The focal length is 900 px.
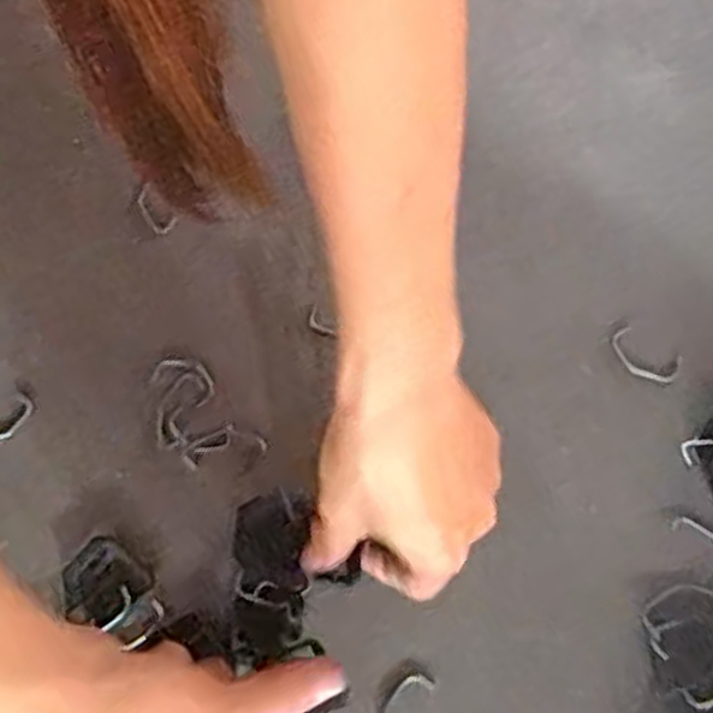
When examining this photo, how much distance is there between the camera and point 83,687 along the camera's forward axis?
0.306m

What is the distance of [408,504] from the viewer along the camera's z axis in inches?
13.34

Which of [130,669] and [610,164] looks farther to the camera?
[610,164]

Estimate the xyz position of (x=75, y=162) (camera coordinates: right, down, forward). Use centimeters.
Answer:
(-14.4, -10.0, 47.0)

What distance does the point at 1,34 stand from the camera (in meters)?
0.490

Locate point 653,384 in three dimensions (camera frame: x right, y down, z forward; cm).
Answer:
(14.5, 1.3, 43.0)

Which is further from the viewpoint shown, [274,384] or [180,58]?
[274,384]

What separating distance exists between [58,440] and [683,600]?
0.300 m

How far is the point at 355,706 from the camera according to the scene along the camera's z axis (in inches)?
15.95

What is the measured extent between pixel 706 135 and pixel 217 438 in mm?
295

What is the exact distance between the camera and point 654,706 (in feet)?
1.299

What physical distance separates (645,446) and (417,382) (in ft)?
0.525

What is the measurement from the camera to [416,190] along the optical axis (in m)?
0.290

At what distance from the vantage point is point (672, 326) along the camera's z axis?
432mm

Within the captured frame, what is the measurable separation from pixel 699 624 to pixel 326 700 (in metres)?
0.172

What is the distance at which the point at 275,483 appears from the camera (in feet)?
1.402

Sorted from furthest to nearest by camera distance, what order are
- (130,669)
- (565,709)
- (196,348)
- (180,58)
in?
(196,348)
(565,709)
(180,58)
(130,669)

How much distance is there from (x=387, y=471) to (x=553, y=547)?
12.7 cm

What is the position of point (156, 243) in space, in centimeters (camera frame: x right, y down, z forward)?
(-9.9, -5.7, 45.6)

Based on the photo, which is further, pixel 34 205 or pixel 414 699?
pixel 34 205

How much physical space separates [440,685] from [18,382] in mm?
243

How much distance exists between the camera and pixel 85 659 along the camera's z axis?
31.3 centimetres

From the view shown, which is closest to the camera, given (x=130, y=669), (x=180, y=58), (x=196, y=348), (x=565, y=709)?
(x=130, y=669)
